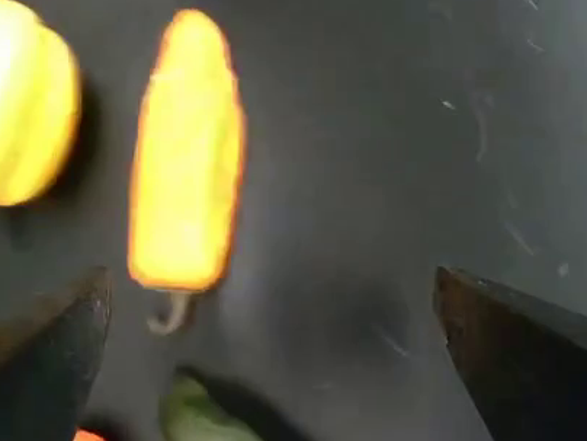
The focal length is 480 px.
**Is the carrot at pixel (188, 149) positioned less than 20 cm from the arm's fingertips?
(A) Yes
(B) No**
A

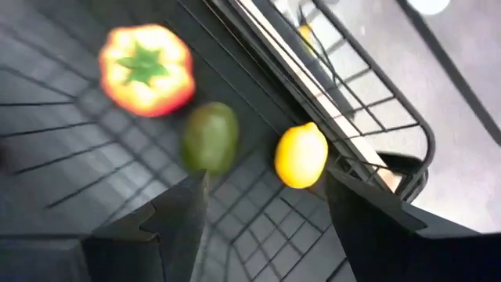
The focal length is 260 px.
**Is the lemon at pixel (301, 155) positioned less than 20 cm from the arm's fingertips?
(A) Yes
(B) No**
A

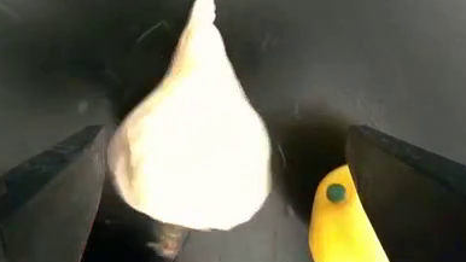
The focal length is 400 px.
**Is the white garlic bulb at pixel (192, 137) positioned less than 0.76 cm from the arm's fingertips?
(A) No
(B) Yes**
A

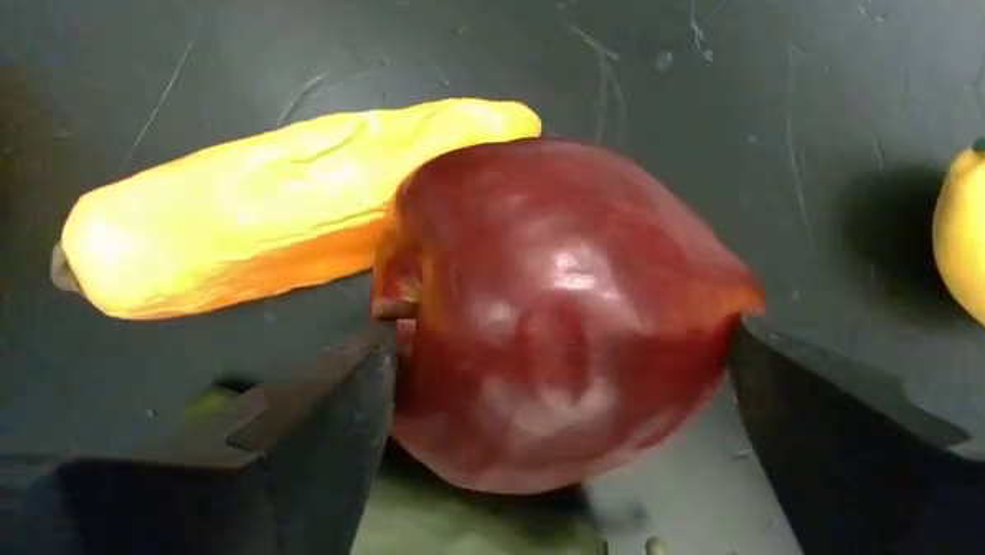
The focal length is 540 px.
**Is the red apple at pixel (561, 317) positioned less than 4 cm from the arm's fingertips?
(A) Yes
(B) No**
A

